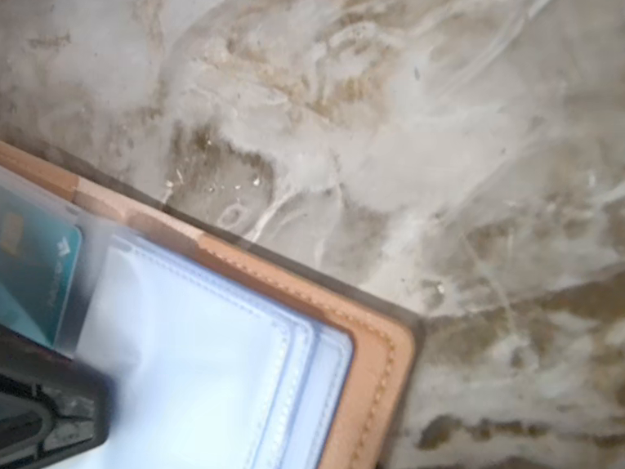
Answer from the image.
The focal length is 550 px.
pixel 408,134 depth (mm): 117
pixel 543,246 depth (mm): 105
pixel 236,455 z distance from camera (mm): 122
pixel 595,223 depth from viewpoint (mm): 102
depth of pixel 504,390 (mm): 106
